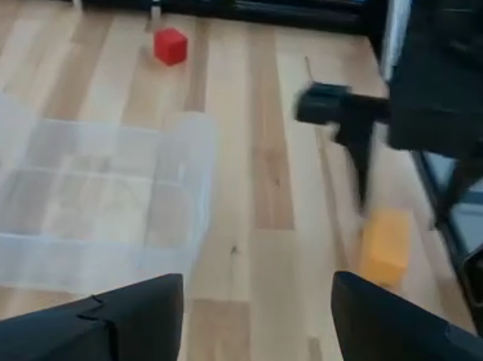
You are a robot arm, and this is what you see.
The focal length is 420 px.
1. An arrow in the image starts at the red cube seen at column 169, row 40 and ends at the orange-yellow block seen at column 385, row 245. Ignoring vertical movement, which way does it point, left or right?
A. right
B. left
A
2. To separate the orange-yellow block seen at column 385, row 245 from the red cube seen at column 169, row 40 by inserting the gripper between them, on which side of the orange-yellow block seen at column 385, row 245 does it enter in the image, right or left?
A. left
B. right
A
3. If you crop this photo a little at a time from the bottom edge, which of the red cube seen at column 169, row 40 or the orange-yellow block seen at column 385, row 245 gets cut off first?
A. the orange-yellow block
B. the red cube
A
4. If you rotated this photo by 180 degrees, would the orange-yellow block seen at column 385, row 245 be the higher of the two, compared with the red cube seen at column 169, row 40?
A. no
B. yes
B
